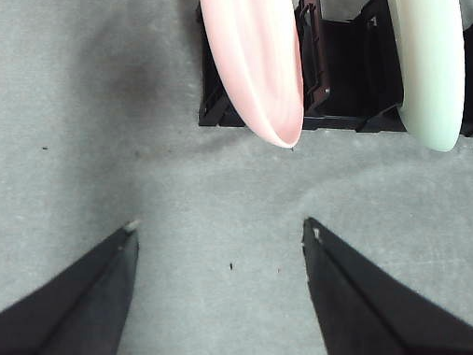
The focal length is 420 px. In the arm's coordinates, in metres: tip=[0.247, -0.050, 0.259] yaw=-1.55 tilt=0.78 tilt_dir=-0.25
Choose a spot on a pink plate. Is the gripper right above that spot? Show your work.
Pink plate: at (246, 67)
Going straight down, the gripper lands at: (148, 278)
Error right in the picture ≈ 0.036 m
Error up in the picture ≈ 0.108 m
Picture right, in the arm's axes = (cos(yaw), sin(yaw)) = (cos(-1.55), sin(-1.55)) = (0.021, -1.000)
Picture up, in the arm's axes = (-sin(yaw), cos(yaw)) = (1.000, 0.021)
Move = error right × picture right + error up × picture up = 0.036 × (0.021, -1.000) + 0.108 × (1.000, 0.021) = (0.109, -0.034) m
Target = tip + move = (0.247, -0.050) + (0.109, -0.034) = (0.356, -0.084) m
Length of the move = √(0.109² + (-0.034)²) = 0.114 m
Lined up (within 0.02 m)? 0.114 ≥ 0.02, so no
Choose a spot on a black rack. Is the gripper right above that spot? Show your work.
Black rack: at (350, 60)
Going straight down, the gripper lands at: (148, 278)
Error right in the picture ≈ 0.191 m
Error up in the picture ≈ 0.213 m
Picture right, in the arm's axes = (cos(yaw), sin(yaw)) = (cos(-1.55), sin(-1.55)) = (0.021, -1.000)
Picture up, in the arm's axes = (-sin(yaw), cos(yaw)) = (1.000, 0.021)
Move = error right × picture right + error up × picture up = 0.191 × (0.021, -1.000) + 0.213 × (1.000, 0.021) = (0.217, -0.187) m
Target = tip + move = (0.247, -0.050) + (0.217, -0.187) = (0.464, -0.237) m
Length of the move = √(0.217² + (-0.187)²) = 0.286 m
Lined up (within 0.02 m)? 0.286 ≥ 0.02, so no
